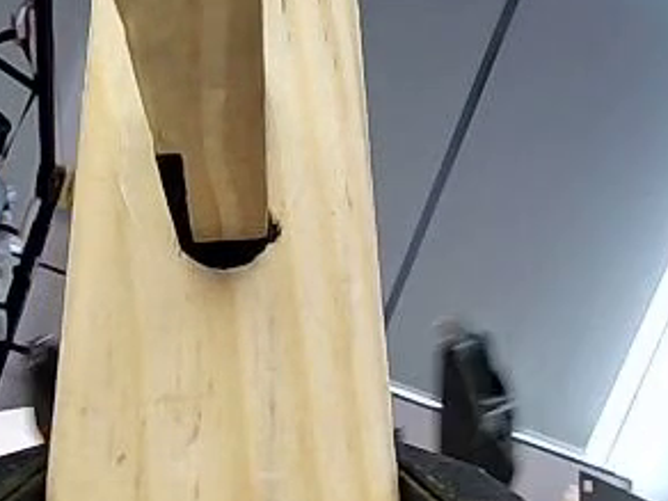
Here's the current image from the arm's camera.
What is the distance between the surface at (280, 467) and the surface at (172, 412), measured point to point? I need it in centimeters.

1.4 cm

Tell me the distance from the viewpoint to the surface at (53, 470). I need it in centimeters.

7.4 cm

The surface at (280, 467) and the surface at (122, 147): which is further from the camera?

the surface at (122, 147)

Where along the depth axis is the surface at (227, 316), counting from the camera? I need it in centimeters.

8.5 cm

